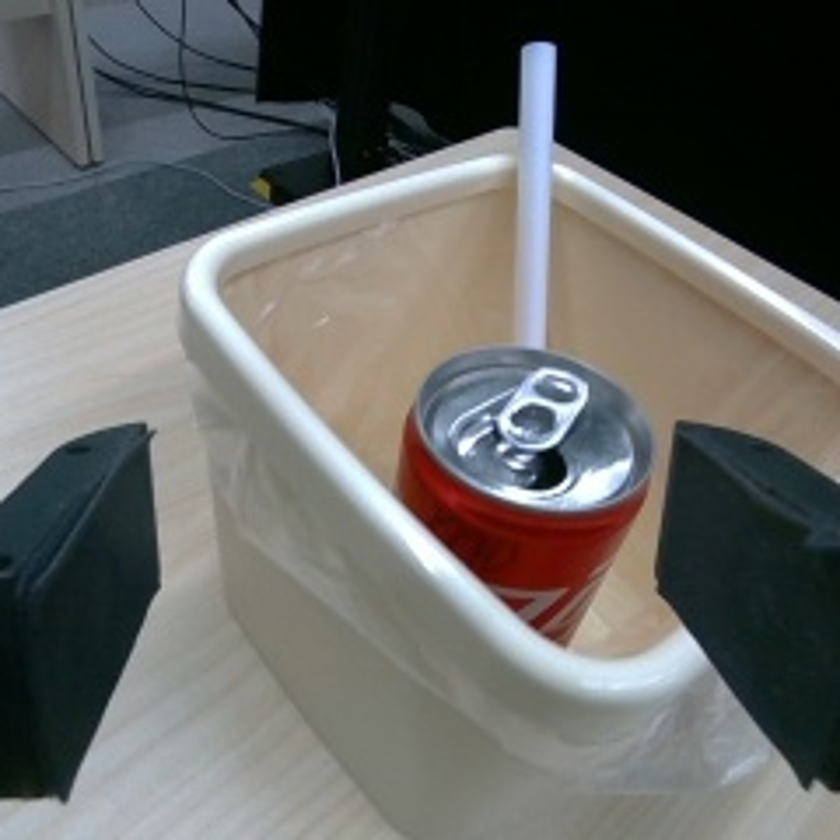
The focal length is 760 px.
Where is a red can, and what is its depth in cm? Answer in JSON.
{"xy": [526, 446], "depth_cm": 16.7}
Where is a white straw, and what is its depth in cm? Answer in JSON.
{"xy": [537, 96], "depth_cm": 25.3}
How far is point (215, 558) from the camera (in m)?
0.315
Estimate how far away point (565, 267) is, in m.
0.280
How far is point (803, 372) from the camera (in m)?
0.227
